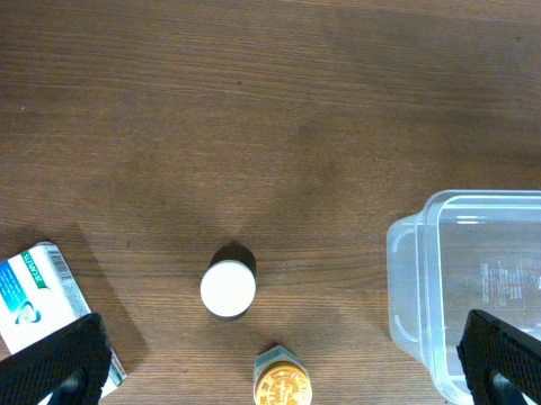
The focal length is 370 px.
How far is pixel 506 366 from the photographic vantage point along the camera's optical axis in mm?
74

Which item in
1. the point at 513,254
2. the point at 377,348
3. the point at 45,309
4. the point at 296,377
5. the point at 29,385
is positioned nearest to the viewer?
the point at 29,385

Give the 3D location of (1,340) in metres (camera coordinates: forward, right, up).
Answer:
(0.293, -0.209, -0.108)

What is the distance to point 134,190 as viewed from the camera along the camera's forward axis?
319mm

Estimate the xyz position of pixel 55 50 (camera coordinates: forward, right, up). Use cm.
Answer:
(33.6, -19.2, 13.7)

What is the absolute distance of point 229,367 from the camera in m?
0.299

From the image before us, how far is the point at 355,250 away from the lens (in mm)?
322

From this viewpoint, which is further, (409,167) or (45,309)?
(409,167)

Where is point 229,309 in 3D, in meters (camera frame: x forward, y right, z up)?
(0.201, -0.022, -0.059)

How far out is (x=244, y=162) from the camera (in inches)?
12.96

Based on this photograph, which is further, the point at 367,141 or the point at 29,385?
the point at 367,141

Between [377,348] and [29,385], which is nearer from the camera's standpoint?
[29,385]

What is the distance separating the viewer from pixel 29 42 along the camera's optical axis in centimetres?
33.6

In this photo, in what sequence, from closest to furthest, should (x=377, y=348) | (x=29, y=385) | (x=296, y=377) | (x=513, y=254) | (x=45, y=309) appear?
1. (x=29, y=385)
2. (x=296, y=377)
3. (x=45, y=309)
4. (x=377, y=348)
5. (x=513, y=254)

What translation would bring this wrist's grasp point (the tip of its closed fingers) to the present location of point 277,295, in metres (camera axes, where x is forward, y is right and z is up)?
(0.216, 0.003, -0.045)

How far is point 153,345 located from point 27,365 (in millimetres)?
249

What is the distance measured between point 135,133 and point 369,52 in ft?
0.769

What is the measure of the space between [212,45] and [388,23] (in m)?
0.178

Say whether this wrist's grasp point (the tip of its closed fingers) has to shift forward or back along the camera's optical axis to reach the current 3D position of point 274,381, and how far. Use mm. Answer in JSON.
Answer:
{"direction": "forward", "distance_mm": 152}

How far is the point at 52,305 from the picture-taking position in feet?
0.891

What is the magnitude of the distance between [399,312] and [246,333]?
0.440 ft

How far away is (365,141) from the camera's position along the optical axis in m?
0.340

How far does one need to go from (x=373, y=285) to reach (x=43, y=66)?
0.351m

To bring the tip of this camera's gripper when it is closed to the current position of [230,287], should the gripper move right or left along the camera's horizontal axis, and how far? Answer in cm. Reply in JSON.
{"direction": "left", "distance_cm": 2.5}

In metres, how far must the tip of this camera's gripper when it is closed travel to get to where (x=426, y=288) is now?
0.166

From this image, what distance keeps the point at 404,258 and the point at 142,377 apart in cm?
24.1

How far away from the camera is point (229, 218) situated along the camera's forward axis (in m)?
0.320
